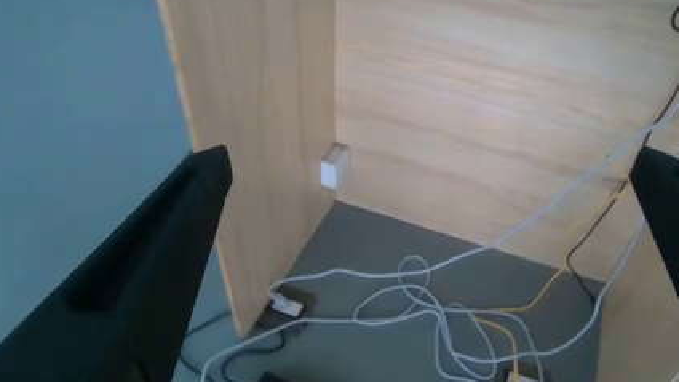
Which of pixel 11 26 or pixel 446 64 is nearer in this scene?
pixel 446 64

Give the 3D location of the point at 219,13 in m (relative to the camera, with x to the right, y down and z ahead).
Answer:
(-0.163, -0.248, 0.756)

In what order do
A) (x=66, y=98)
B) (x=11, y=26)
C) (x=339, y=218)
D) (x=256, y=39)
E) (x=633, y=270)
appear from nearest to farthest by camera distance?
1. (x=256, y=39)
2. (x=633, y=270)
3. (x=339, y=218)
4. (x=66, y=98)
5. (x=11, y=26)

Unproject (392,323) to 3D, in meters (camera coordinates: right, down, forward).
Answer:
(0.125, 0.304, 1.218)

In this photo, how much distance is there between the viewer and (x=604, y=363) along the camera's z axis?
1.07 meters

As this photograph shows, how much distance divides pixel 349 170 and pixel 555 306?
1.994 feet

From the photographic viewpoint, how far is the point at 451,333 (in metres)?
1.19

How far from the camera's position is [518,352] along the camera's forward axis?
3.778 ft

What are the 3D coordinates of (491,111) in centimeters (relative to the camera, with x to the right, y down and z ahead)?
(32.6, -17.1, 109.9)

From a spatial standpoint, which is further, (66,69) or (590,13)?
(66,69)

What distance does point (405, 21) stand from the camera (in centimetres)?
105.1

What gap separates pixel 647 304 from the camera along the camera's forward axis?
3.020ft

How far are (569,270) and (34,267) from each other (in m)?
1.32

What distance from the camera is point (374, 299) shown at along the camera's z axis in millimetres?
1264

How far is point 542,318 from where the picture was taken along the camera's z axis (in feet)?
3.93

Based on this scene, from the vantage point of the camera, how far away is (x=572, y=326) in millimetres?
1178

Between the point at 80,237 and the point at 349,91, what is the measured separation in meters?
0.81

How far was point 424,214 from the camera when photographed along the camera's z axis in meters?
1.38

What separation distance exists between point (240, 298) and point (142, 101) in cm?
98.6

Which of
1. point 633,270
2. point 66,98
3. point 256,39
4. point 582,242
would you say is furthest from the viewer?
point 66,98

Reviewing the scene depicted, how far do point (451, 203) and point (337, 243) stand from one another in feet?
1.01

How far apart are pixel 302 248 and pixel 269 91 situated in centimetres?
52.4

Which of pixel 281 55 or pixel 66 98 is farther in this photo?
pixel 66 98
